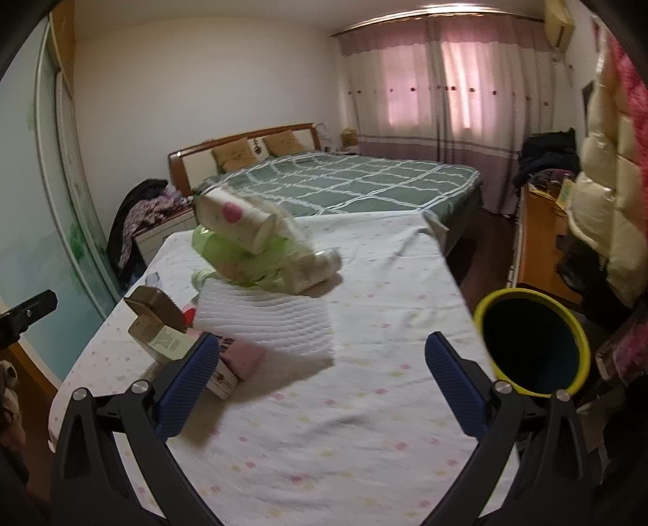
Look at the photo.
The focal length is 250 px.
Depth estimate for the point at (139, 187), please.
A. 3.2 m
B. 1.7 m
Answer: B.
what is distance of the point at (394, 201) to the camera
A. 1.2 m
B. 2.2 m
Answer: A.
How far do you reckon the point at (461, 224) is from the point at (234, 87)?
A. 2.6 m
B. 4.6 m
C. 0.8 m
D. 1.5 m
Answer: A.
